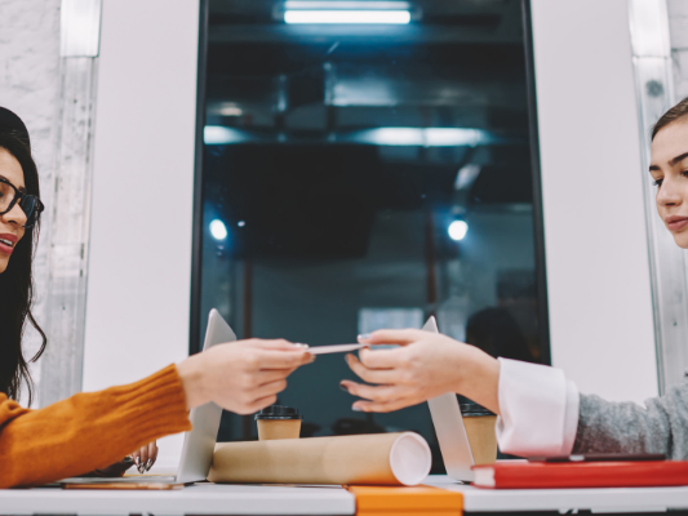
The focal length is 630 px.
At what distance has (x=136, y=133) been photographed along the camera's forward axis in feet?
6.58

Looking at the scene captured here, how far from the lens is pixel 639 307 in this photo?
6.46 ft

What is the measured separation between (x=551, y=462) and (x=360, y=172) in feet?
4.47

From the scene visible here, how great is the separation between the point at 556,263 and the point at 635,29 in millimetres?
834

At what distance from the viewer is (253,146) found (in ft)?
6.59

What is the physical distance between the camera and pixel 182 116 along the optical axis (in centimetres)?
202

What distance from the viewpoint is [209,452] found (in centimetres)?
107

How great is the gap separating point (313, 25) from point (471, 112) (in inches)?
23.6

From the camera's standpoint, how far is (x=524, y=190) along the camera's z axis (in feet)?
6.63

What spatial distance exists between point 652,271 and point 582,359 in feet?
1.15

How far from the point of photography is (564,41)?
2.10m

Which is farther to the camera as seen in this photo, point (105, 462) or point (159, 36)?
point (159, 36)

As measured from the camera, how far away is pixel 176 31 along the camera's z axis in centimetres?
206

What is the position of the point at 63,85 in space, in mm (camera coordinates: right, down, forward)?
(-907, -557, 2020)

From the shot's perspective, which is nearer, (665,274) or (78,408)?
(78,408)

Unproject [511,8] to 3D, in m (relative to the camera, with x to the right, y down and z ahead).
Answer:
(0.56, -0.83, 2.12)

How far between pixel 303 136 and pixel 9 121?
99 cm

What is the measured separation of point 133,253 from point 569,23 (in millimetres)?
1605

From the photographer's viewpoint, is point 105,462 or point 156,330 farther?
point 156,330

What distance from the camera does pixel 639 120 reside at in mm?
2057

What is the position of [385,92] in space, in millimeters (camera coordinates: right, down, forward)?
(134, -543, 2071)
